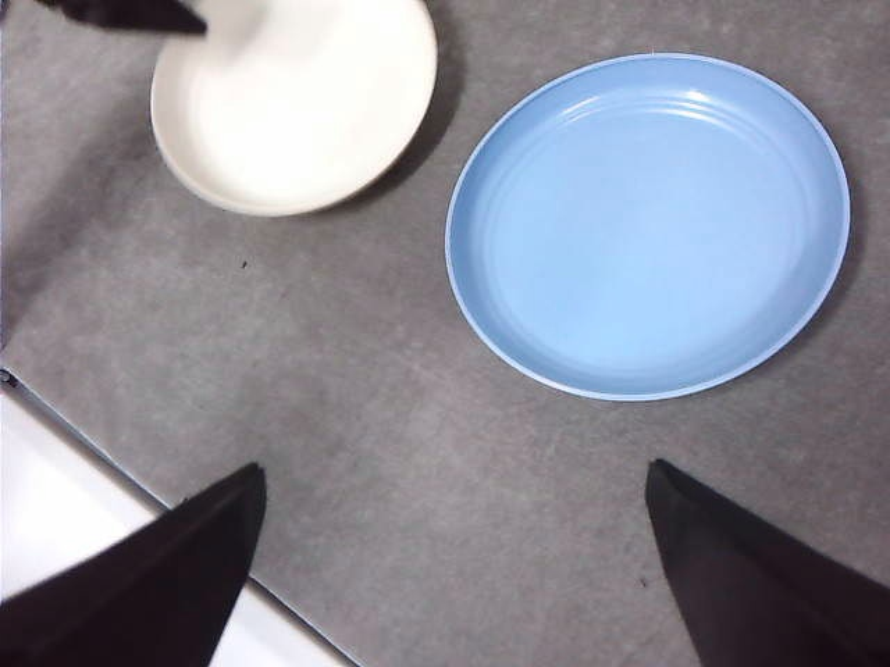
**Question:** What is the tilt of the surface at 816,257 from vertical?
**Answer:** about 46°

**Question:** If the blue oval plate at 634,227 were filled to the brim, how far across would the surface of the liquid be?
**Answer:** about 0.185 m

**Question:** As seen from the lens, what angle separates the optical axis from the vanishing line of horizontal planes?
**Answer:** about 63°

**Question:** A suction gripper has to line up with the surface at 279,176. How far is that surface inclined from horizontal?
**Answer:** about 10°

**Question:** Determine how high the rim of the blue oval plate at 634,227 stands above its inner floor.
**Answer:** about 0.019 m

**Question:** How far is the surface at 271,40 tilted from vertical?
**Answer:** about 69°

